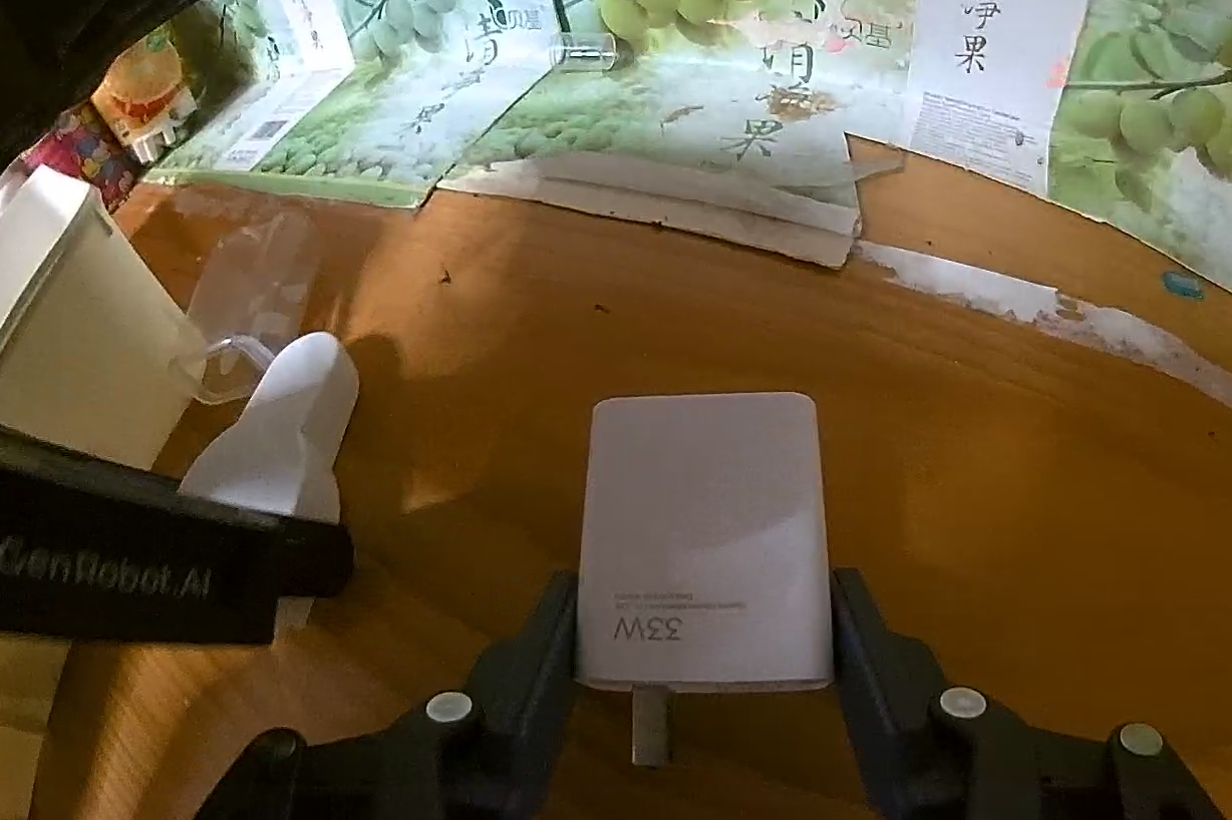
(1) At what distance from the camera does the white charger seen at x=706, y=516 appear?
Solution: Looks like 10.6 cm.
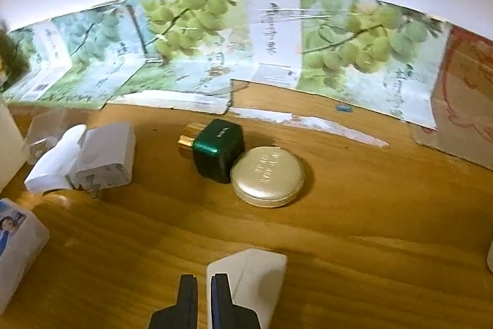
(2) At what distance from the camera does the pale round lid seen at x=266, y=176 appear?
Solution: Looks like 21.0 cm.
